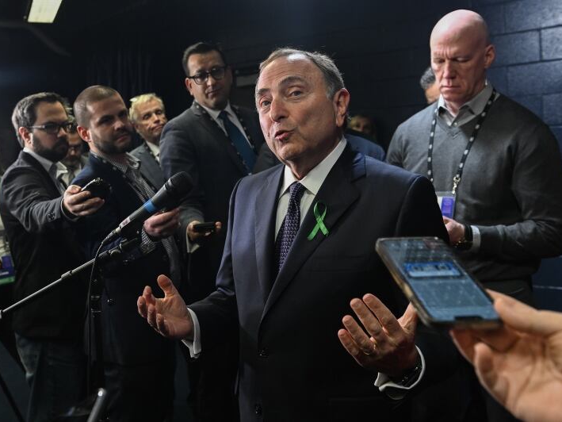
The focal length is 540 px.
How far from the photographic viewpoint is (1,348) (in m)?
4.44

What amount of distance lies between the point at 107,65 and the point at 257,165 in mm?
3680

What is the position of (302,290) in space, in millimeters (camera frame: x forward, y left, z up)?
(1237, -49, -183)

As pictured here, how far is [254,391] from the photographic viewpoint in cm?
133

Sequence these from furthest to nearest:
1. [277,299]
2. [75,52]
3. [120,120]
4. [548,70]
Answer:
[75,52] → [548,70] → [120,120] → [277,299]

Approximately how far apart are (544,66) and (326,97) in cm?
270

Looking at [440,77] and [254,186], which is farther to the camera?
[440,77]

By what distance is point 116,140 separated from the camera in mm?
2303

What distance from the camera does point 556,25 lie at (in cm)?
340

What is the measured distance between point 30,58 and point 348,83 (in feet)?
11.1

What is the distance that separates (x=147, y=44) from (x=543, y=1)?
3770mm

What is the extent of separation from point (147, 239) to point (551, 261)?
2740mm

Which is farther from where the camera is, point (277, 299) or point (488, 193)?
point (488, 193)

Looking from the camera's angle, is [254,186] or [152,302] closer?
[152,302]

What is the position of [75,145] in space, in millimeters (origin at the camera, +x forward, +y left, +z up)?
(3498, 1323, 422)

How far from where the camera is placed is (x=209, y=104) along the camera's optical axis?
2.67 m

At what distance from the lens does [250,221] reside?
56.6 inches

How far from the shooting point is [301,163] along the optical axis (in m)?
1.39

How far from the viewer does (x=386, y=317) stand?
2.98 feet

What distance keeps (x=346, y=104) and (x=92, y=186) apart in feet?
3.16

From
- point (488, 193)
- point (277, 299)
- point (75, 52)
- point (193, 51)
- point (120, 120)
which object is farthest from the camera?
point (75, 52)

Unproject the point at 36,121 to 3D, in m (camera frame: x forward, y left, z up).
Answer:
(2.55, 1.14, 0.42)

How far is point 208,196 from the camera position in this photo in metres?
2.55
